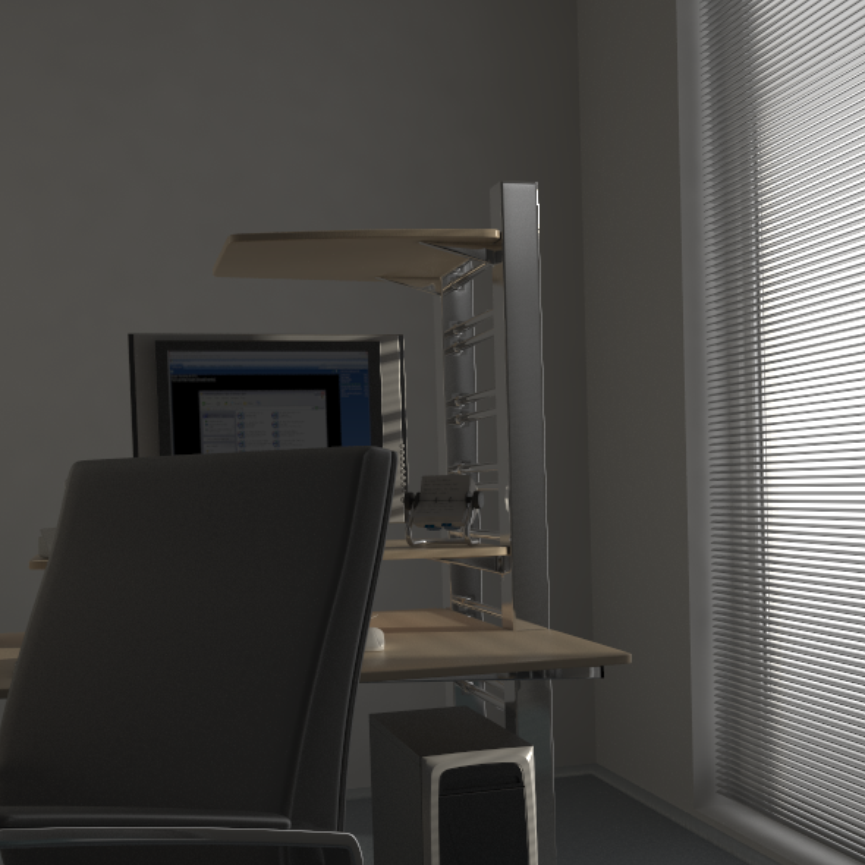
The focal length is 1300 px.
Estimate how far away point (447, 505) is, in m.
2.450
